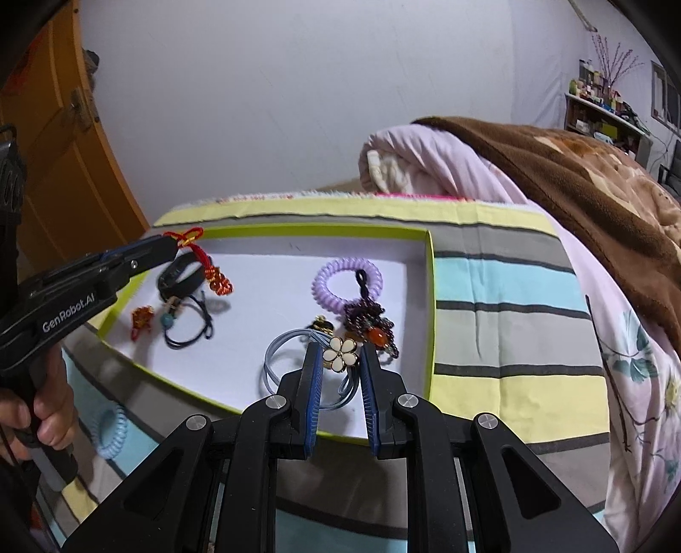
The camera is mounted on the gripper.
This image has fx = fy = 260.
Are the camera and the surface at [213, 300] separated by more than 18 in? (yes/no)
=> no
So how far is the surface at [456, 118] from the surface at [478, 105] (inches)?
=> roughly 38.8 in
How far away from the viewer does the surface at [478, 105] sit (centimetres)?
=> roughly 102.3 cm
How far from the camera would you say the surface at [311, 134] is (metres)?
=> roughly 1.033 m
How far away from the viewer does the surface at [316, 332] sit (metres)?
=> roughly 0.146 m
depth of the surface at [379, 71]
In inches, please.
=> roughly 33.9 in
